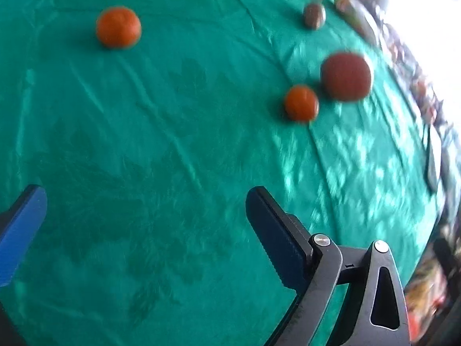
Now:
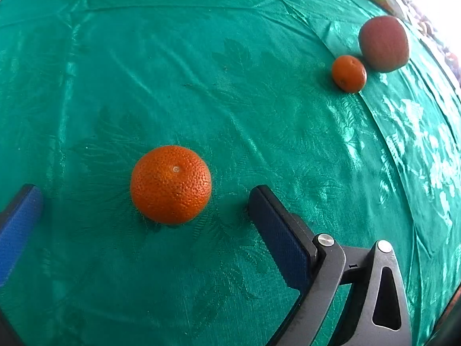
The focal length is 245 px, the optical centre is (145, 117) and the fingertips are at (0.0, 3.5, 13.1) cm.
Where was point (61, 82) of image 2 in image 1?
[20, 89]
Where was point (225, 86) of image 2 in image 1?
[175, 109]
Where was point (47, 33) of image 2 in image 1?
[10, 31]
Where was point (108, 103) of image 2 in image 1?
[62, 117]
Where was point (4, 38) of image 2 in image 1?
out of view
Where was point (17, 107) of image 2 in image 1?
out of view
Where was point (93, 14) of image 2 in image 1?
[58, 13]
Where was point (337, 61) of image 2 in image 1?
[292, 90]
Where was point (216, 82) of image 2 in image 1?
[166, 103]
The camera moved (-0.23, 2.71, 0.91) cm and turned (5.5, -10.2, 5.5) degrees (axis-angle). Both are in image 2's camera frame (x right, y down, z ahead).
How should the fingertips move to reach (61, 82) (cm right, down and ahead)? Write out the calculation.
Match in image 1: (20, 89)
Lens distortion: large, but it mostly cancels out here
Corrected for the turn = (20, 89) rotated by (-5.5, 10.2, -5.5) degrees = (70, 123)
Shift in y = 123 − 82 = 41 px
Pixels from centre = 123 − 117 = 6 px
Depth = (focal length × move down − pixels from centre × move ahead) / shift = (245 × 2.71 − 6 × 0.91) / 41 = (663.95 − 5.46) / 41 = 658.49 / 41 = 16.1 cm
Right of the camera ≈ -5.8 cm
Down from the camera ≈ -2.4 cm
Offset = (right, down, depth) − fingertips = (-5.8, -2.4, 16.1) − (0.0, 3.5, 13.1) = (-5.8, -5.9, 3.0) cm
Between the fingers? no
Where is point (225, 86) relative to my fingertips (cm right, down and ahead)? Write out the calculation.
Match in image 1: (175, 109)
Lens distortion: small
Corrected for the turn = (175, 109) rotated by (-5.5, 10.2, -5.5) degrees = (221, 128)
Shift in y = 128 − 86 = 42 px
Pixels from centre = 128 − 117 = 11 px
Depth = (focal length × move down − pixels from centre × move ahead) / shift = (245 × 2.71 − 11 × 0.91) / 42 = (663.95 − 10.01) / 42 = 653.94 / 42 = 15.6 cm
Right of the camera ≈ 5.4 cm
Down from the camera ≈ -2.0 cm
Offset = (right, down, depth) − fingertips = (5.4, -2.0, 15.6) − (0.0, 3.5, 13.1) = (5.4, -5.5, 2.5) cm
Between the fingers? no
